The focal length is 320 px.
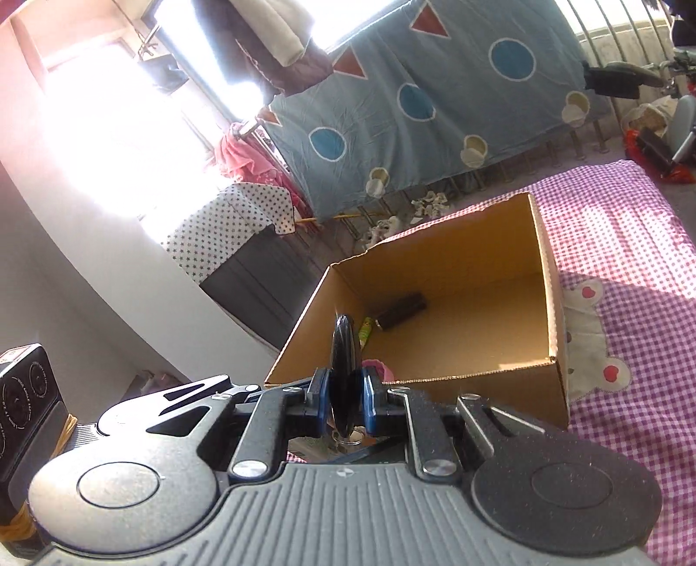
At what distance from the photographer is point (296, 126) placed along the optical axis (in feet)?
4.95

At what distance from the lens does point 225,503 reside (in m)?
0.05

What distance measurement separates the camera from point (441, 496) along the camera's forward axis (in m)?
0.05

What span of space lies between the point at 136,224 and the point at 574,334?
3.687 ft

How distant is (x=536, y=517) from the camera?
0.04 metres

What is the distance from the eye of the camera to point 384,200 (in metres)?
1.71

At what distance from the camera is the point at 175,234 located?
102.5 cm

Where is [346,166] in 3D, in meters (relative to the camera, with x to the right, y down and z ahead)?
(0.003, -0.676, 1.592)

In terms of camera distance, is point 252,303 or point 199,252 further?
point 252,303

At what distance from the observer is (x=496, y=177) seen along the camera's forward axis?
138.2 cm

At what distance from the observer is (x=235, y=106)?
1.79m

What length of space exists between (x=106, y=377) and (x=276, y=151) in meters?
1.47

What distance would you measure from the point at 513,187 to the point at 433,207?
395 millimetres

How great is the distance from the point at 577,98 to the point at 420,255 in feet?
4.18

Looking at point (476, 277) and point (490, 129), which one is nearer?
point (476, 277)

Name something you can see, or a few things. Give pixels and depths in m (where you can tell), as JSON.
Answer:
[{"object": "tube", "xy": [365, 331]}, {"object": "box", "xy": [543, 270]}, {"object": "checked cloth", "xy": [630, 244]}, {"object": "dark bar", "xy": [402, 310], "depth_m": 0.428}, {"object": "fob", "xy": [345, 348], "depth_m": 0.130}]

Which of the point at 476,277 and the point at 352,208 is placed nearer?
the point at 476,277

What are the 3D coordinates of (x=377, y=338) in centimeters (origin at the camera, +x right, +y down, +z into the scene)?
(4.3, 5.6, 44.3)
